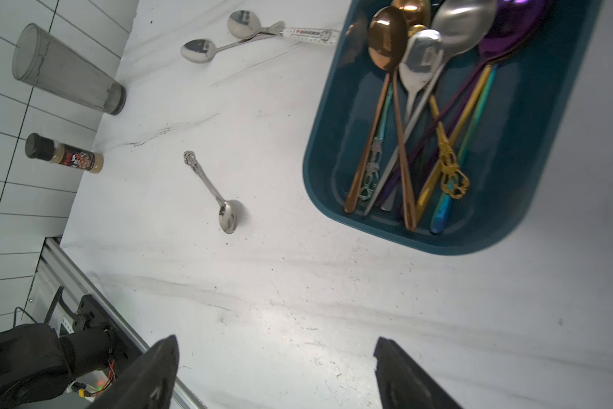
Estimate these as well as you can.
Prompt: In the camera view, which side of the handle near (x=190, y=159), right or left, faces toward the gripper?
a) left
b) right
Response: b) right

Prompt: Which side of the handle do I put my fingers on to slide it farther from the gripper, left or right, in the camera view?
a) left
b) right
Response: b) right

